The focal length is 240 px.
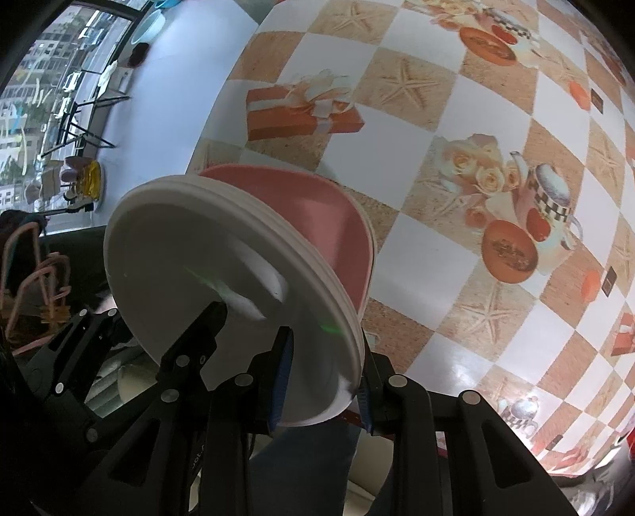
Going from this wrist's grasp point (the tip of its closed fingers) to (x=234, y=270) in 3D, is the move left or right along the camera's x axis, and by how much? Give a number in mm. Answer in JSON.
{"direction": "left", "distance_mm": 48}

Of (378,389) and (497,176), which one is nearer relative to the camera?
(378,389)

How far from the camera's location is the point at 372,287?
6.88 inches

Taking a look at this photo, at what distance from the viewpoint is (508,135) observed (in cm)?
11.9

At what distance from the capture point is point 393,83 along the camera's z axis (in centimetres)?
13.8

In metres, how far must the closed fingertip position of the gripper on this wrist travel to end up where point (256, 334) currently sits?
0.046

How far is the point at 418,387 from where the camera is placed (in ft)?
0.226

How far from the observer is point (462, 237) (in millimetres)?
148

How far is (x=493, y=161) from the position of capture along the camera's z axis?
0.129m

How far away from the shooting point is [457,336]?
16.2 cm

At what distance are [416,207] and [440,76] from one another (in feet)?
0.361

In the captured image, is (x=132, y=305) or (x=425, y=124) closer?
(x=132, y=305)

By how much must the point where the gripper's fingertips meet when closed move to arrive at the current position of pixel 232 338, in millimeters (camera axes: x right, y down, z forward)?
(-60, 10, 25)

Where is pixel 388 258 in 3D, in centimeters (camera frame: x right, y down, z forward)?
(4.8, -0.8, 16.8)

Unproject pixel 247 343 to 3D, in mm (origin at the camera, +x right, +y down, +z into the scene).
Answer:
(-48, 49, 153)

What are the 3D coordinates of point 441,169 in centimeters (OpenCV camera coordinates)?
(8.4, -6.8, 14.3)

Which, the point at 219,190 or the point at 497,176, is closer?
the point at 219,190

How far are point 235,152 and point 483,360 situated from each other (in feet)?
0.890

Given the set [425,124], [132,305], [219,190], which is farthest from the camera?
[425,124]

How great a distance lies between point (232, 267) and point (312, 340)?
58mm

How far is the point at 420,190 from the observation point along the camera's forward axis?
0.151 meters

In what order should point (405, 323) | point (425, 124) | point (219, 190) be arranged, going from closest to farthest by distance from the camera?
point (219, 190)
point (425, 124)
point (405, 323)

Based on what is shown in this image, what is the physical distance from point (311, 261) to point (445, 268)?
125 millimetres

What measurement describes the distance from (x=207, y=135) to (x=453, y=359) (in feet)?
0.954

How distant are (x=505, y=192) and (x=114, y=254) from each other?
0.239 meters

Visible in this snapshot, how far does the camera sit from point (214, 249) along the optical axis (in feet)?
0.404

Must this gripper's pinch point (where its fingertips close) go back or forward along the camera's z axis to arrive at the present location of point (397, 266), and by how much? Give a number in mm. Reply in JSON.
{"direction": "forward", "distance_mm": 38}
